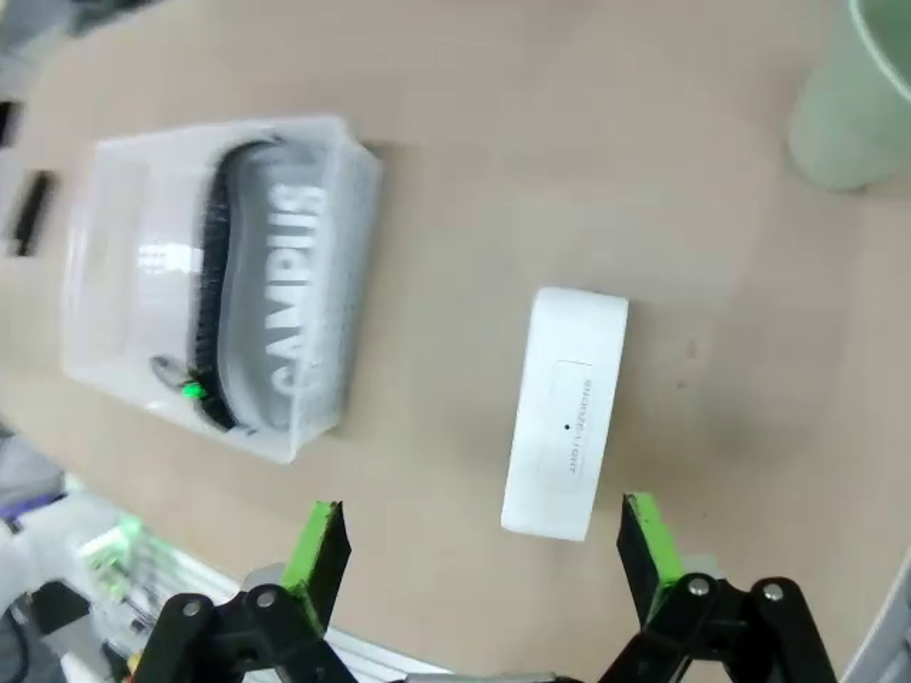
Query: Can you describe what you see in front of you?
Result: I see a tan tabletop with a white block-shaped device marked "SNOOZE/LIGHT" lying between my two gripper fingers. To the left is a clear plastic bin holding a grey zippered pouch with "CAMPUS" on it, and a pale green cup stands at the upper right. There is some blurry clutter beyond the table at the lower left.
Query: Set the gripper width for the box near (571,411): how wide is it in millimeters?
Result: 47 millimetres.
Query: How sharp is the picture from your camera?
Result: Somewhat soft and blurry
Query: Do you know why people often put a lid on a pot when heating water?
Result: A lid keeps heat and steam in, so the water boils sooner.
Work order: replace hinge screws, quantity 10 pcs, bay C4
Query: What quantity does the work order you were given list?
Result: 10 pcs
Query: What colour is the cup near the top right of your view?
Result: The cup is pale green.
